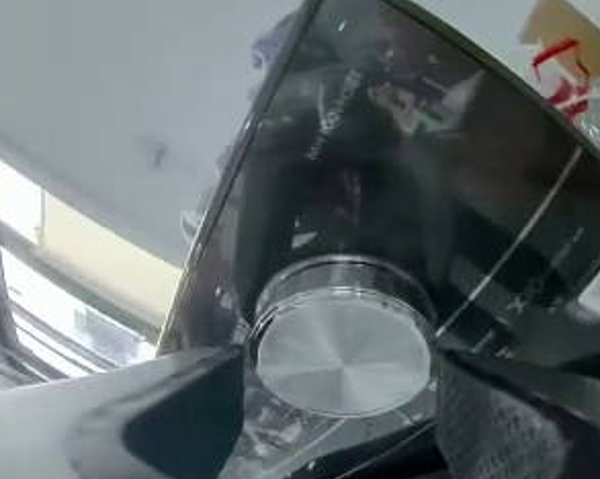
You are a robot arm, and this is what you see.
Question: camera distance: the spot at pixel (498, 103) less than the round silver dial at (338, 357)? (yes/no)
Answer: Yes

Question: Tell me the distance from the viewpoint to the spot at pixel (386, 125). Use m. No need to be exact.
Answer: 0.08

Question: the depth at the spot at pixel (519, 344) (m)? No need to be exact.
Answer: 0.12

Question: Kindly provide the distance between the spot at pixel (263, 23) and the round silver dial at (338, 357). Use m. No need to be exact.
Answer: 0.81

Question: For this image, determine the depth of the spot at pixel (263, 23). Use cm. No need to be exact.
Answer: 66

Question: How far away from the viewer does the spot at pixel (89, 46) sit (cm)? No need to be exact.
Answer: 73

